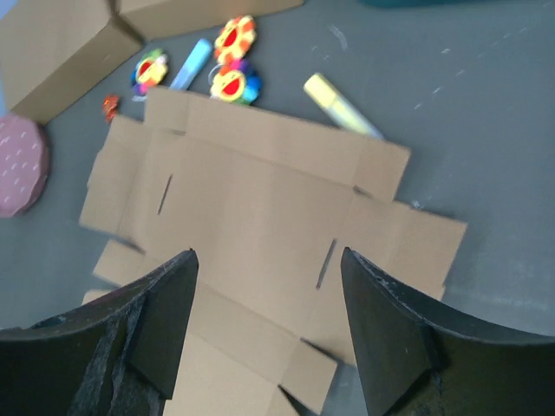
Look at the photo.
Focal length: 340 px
Is the 1 cm finger gap too small to fit the yellow highlighter @ (340, 110)?
A) No B) Yes
B
As the image shows it, is the yellow highlighter @ (340, 110) left or right of the blue marker @ (201, 52)?
A) left B) right
B
Which side of the cardboard @ (74, 43) is the yellow highlighter @ (340, 110) on in the image, left or right?
A) left B) right
B
Is the yellow highlighter @ (340, 110) down or up from the cardboard @ (74, 43) as it appears in the image?
A) up B) down
B
